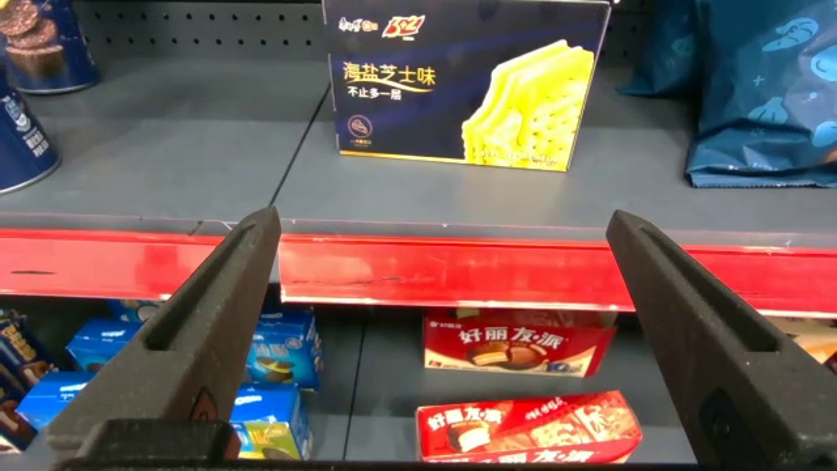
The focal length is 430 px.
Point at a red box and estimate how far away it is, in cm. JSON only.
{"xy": [570, 429], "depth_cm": 47.1}
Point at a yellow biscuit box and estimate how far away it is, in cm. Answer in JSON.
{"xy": [463, 72], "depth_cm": 29.9}
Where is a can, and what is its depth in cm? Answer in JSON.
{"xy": [47, 58], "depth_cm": 38.4}
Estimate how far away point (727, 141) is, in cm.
29.7
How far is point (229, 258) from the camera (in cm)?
10.0
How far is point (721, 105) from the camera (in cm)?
30.4
